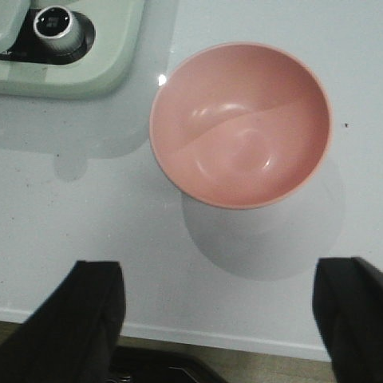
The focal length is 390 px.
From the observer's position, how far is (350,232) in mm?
314

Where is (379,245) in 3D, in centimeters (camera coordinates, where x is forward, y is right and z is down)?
(30.8, 14.9, 4.3)

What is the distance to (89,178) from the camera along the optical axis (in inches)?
13.95

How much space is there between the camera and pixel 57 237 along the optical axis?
0.343 m

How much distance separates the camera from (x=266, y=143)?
326 mm

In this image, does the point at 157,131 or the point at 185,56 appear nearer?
the point at 157,131

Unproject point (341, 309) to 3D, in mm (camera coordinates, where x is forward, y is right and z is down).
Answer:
(87, 33, 26)

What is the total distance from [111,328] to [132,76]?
0.317 m

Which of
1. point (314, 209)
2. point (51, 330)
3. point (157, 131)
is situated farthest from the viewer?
point (314, 209)

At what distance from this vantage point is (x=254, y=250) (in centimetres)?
32.1

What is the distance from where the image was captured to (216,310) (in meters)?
0.312

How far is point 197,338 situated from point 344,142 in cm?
20.3

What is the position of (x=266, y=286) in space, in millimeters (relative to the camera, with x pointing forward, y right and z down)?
(312, 60, 75)

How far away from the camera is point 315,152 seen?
0.283 metres

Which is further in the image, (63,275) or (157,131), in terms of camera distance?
(63,275)

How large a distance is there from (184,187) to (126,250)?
0.088m

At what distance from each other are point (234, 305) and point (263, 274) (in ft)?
0.111

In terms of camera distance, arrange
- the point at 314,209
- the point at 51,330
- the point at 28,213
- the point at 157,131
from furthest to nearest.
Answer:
1. the point at 28,213
2. the point at 314,209
3. the point at 157,131
4. the point at 51,330

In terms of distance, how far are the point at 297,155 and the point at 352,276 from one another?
22.6cm

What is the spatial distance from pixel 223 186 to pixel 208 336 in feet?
0.387

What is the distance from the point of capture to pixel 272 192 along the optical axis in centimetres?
30.8

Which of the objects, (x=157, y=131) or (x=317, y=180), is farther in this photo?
(x=317, y=180)

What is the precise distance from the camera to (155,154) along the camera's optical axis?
28.2cm
